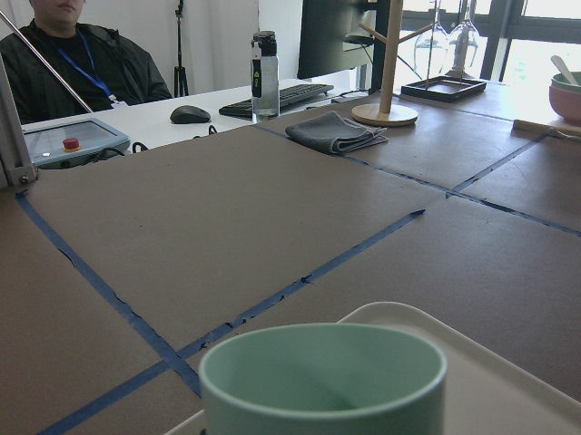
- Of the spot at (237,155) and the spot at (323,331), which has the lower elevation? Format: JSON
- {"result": "spot at (237,155)"}
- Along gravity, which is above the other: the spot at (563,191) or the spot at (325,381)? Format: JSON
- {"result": "spot at (325,381)"}
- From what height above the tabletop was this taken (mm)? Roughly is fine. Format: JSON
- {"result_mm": 219}
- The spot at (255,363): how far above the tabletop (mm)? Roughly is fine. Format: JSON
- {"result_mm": 90}
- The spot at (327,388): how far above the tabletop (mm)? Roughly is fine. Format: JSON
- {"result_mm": 75}
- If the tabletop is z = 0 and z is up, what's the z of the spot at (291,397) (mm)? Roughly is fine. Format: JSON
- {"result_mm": 75}
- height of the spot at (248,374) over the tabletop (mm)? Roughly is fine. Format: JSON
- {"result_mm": 88}
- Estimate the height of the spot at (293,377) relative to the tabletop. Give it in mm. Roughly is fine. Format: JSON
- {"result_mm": 81}
